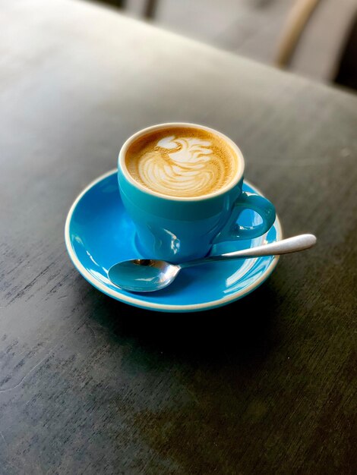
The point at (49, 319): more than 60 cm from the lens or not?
no

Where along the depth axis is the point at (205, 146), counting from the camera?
Around 52.8 cm.

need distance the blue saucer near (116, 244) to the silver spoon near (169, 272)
The distance is about 5.0 cm.

